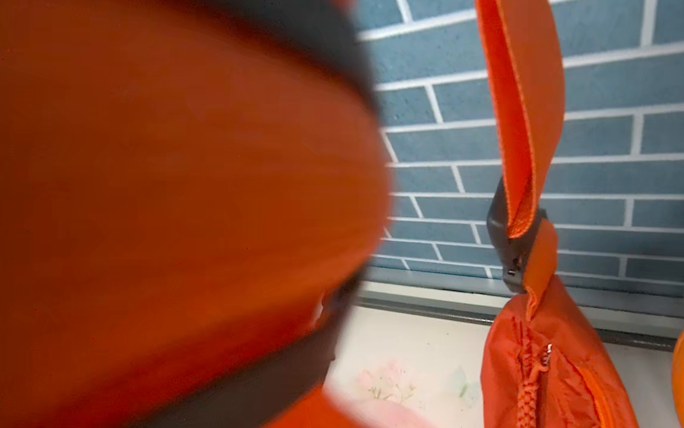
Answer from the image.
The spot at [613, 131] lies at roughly 11.6 inches from the camera.
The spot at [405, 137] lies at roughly 15.7 inches from the camera.
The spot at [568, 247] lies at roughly 15.9 inches from the camera.
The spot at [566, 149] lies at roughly 12.8 inches from the camera.
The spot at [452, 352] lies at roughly 17.8 inches from the camera.
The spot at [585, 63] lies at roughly 10.7 inches from the camera.
